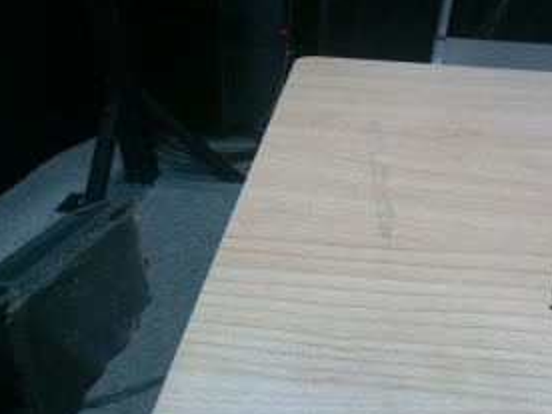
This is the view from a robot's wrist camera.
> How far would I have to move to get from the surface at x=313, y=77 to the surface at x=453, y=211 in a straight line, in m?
0.230m
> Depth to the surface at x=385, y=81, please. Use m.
0.405m
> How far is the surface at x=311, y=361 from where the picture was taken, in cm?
15.6cm
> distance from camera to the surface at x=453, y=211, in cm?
23.1cm
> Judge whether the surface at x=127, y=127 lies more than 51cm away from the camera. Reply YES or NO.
YES
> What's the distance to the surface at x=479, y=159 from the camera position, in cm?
27.9cm
